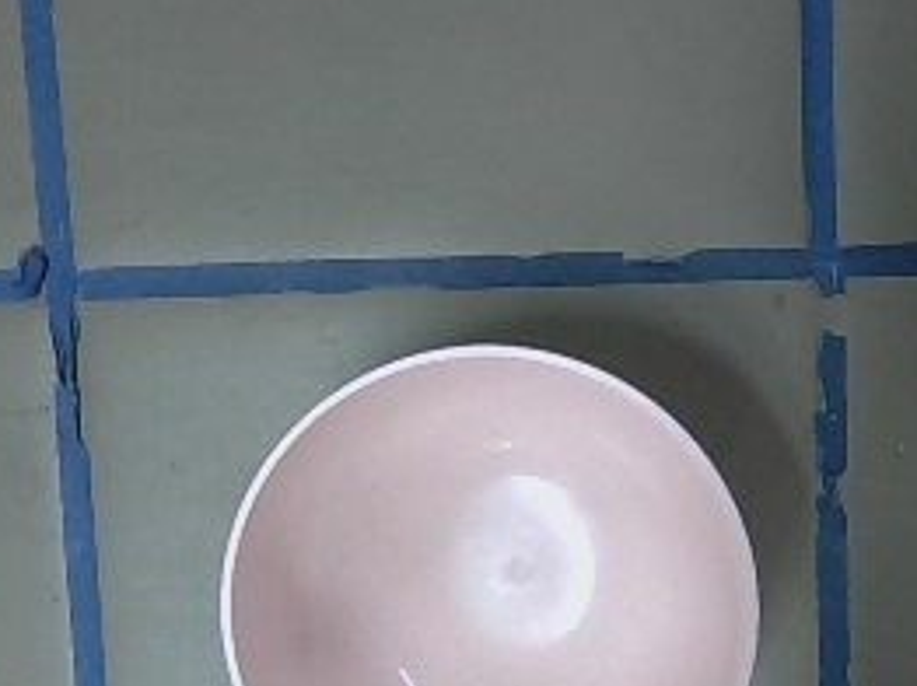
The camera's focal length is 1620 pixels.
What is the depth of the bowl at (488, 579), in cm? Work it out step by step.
Physical span: about 15.5 cm
Edges: (222, 610), (757, 610)
Span in the image = 757 - 222 = 535 px
Distance from the camera = focal length * physical span / span in the image = 1620 * 15.5 / 535 = 46.9 cm
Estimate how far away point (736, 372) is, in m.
0.510
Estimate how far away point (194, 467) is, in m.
0.514
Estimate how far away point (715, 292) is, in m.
0.507
